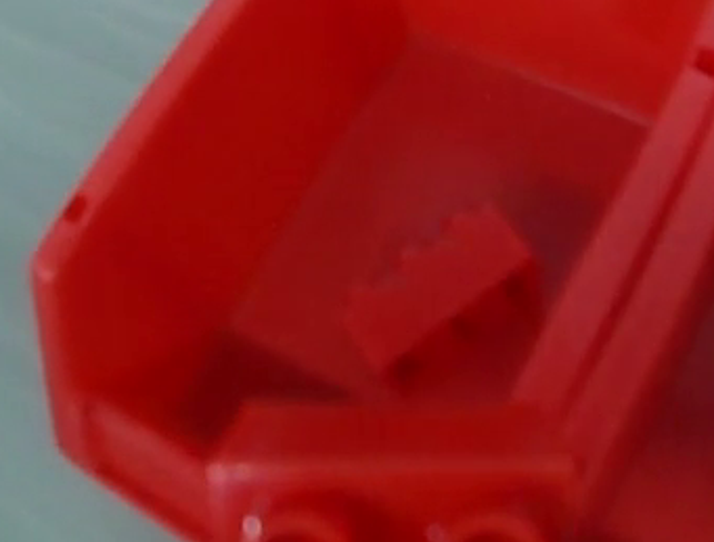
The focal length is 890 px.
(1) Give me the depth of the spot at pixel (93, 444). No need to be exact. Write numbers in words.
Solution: Twenty-two centimetres.
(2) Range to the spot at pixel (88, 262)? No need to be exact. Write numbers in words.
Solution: Twenty centimetres.
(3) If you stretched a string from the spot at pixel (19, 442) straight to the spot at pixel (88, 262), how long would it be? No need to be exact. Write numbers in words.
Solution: Ten centimetres.
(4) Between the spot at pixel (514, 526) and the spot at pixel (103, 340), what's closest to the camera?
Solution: The spot at pixel (514, 526).
